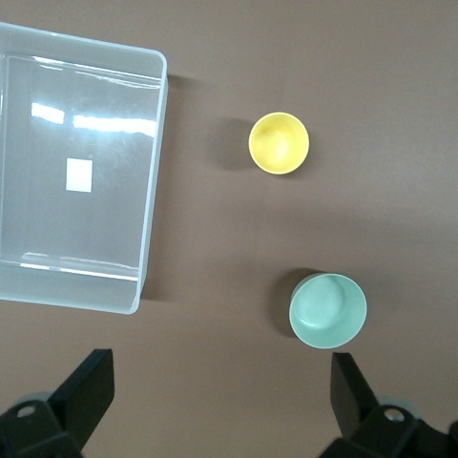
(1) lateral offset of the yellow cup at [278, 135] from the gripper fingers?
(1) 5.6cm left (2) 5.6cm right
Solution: (2)
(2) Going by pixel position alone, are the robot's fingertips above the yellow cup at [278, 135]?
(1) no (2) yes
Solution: (1)
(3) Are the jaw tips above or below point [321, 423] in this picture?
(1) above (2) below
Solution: (1)
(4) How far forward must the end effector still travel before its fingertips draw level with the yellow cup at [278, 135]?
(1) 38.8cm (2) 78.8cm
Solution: (1)
